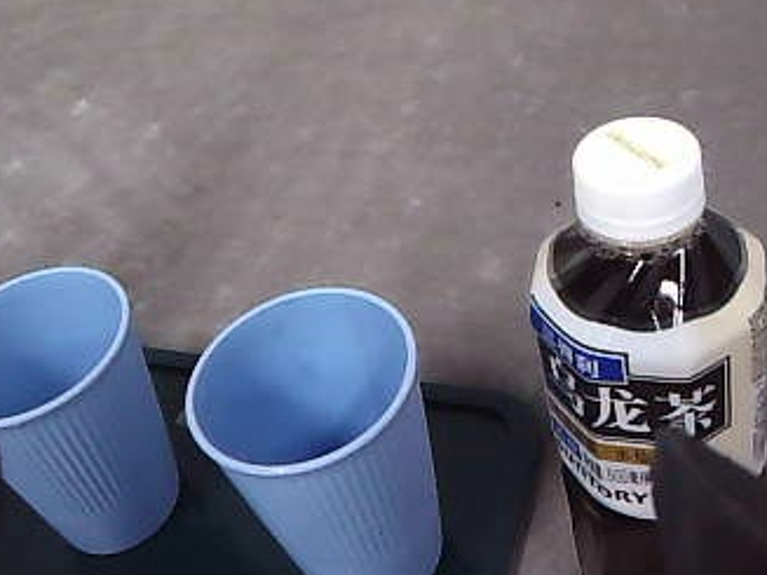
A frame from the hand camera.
- Lateral shift needed to align the end effector with the oolong bottle at column 646, row 390? (Unit: centimeters) Number only. Positive means right.
= 8.0
- If the end effector travels 8.1 centimetres straight along where it's pointed, does it stop short of the oolong bottle at column 646, row 390?
= yep
